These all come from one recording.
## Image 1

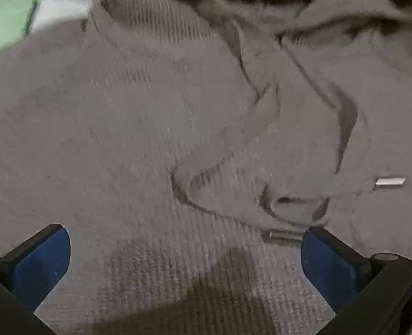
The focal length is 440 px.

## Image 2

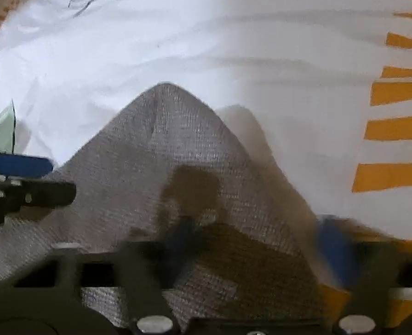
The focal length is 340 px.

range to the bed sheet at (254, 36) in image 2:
9.0 in.
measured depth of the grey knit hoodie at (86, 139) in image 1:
8.2 in.
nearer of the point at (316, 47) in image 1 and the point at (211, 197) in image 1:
The point at (211, 197) in image 1.
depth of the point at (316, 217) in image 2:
5.6 in.
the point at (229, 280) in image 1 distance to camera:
6.8 in.
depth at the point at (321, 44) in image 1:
11.0 in.
